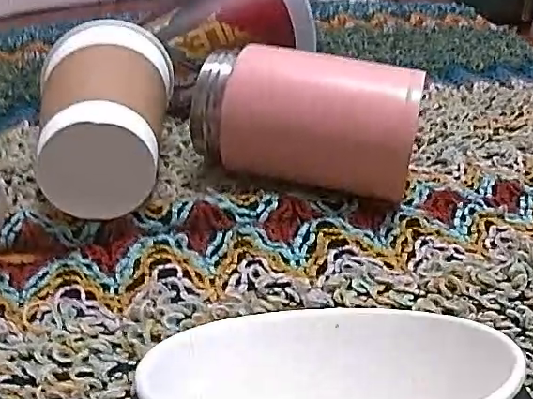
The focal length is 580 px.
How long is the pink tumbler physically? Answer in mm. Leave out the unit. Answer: 103
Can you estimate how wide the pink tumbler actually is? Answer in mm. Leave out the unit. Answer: 60
